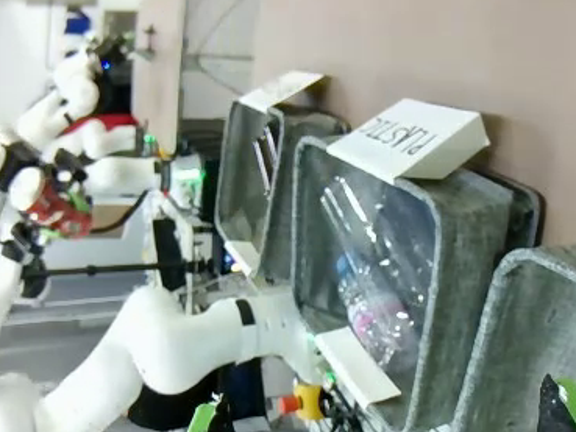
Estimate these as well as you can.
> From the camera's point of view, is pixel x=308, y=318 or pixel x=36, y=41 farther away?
pixel x=36, y=41
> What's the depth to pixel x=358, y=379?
approx. 499 millimetres
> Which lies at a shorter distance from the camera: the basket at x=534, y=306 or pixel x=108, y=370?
the basket at x=534, y=306
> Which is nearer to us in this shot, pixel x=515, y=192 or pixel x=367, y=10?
pixel x=515, y=192
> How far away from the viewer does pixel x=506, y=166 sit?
approx. 437 millimetres
